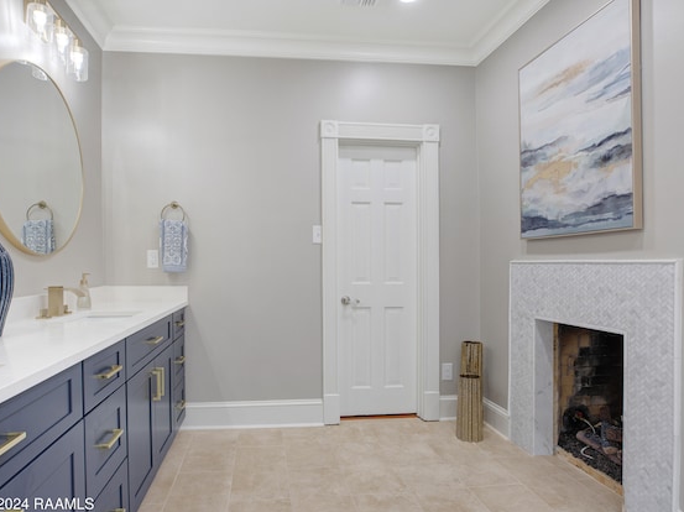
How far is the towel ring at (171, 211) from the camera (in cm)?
340.0
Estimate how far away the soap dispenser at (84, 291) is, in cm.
276.4
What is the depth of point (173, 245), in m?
3.281
